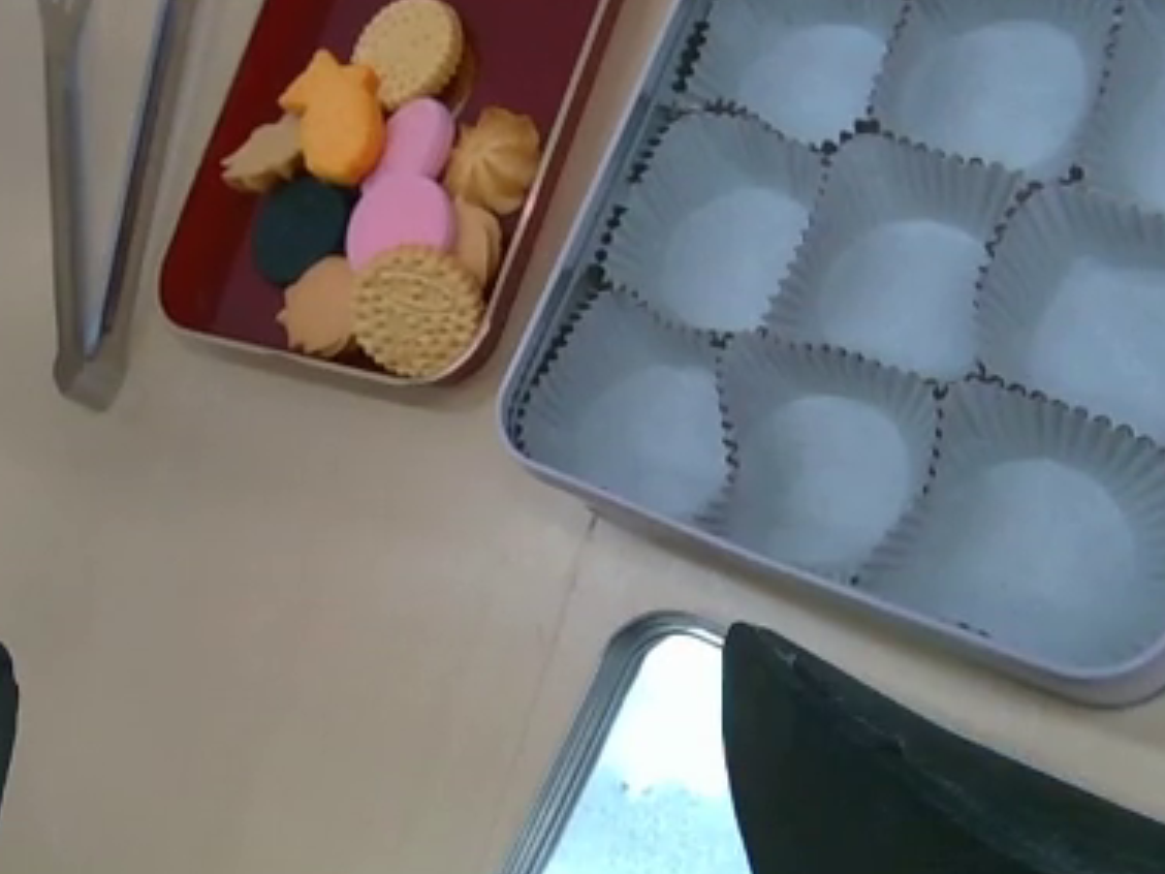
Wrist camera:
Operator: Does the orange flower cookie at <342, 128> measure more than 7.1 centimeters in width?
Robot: No
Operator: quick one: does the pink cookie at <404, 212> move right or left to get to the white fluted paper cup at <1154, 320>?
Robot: right
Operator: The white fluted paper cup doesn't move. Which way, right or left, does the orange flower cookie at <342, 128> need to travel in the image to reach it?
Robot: right
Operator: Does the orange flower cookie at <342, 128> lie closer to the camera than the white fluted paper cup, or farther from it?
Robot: farther
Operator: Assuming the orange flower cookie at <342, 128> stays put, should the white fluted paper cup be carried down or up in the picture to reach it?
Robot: up
